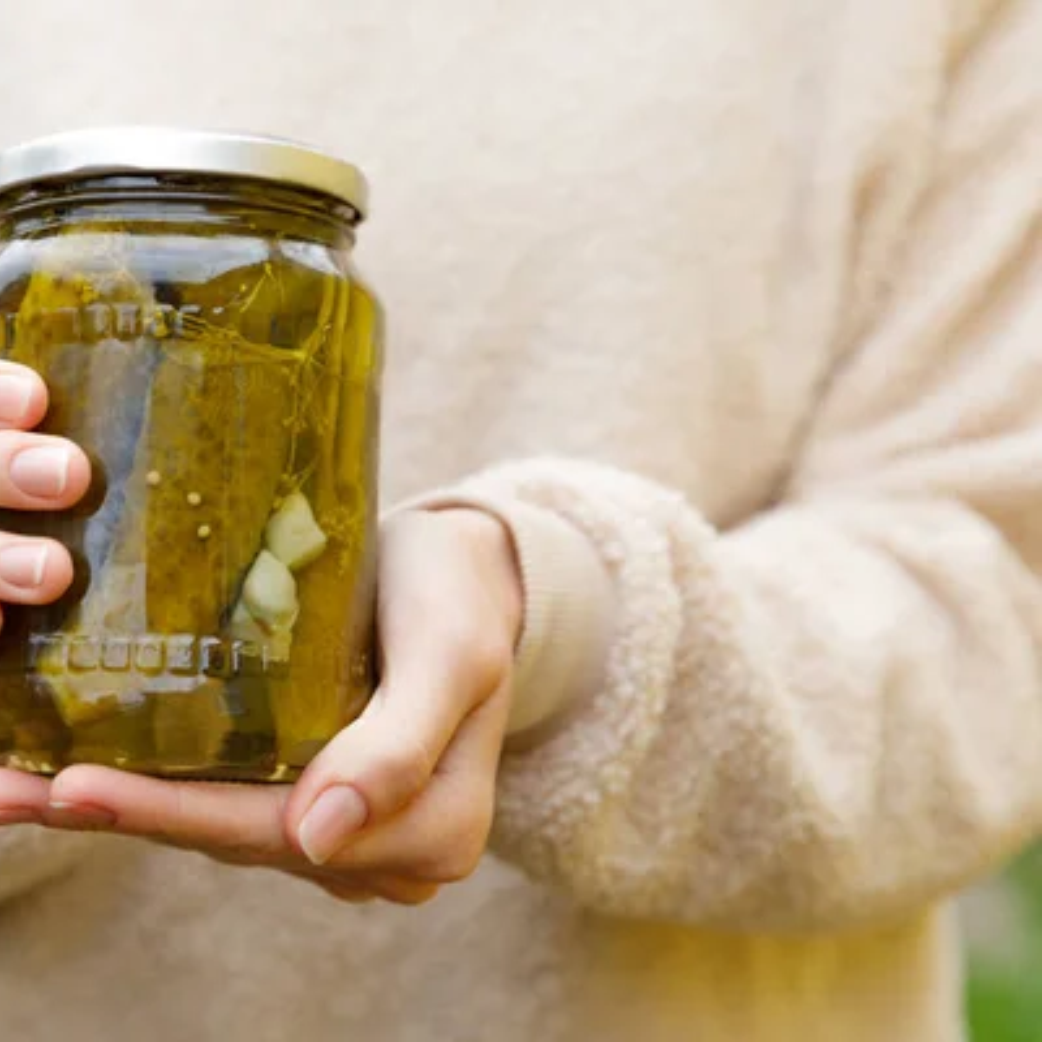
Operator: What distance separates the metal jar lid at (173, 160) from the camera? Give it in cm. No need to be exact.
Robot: Close to 72 centimetres.
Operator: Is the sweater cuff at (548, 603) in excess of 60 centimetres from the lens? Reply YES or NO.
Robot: YES
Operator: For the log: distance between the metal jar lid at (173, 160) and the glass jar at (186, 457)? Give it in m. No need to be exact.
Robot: Around 0.07 metres.
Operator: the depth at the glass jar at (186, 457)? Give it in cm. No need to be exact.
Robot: Around 71 centimetres.
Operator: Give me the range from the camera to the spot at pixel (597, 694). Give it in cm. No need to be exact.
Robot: About 81 centimetres.
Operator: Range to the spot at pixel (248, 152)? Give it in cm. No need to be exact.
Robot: Estimated at 72 centimetres.
